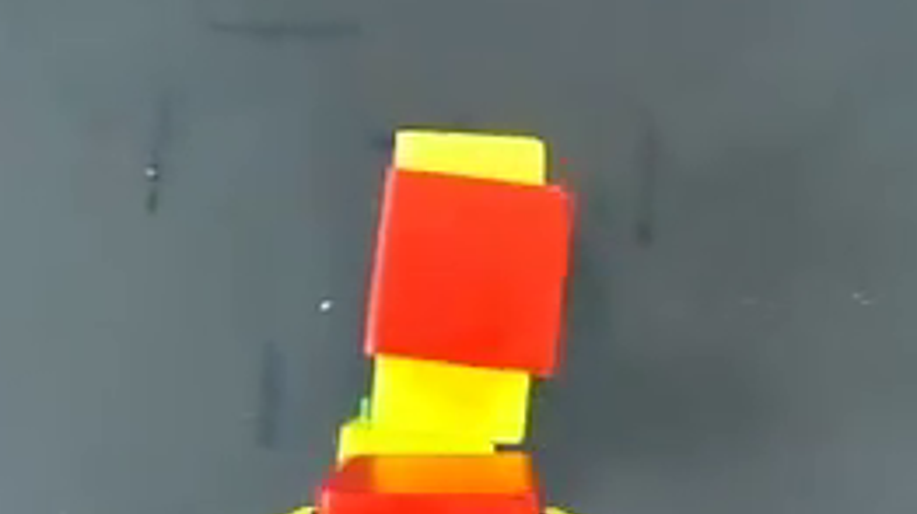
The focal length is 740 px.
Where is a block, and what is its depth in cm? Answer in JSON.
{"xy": [470, 267], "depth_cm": 11.5}
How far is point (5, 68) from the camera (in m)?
0.24
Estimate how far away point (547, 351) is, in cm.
11.5
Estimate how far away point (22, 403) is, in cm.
22.4
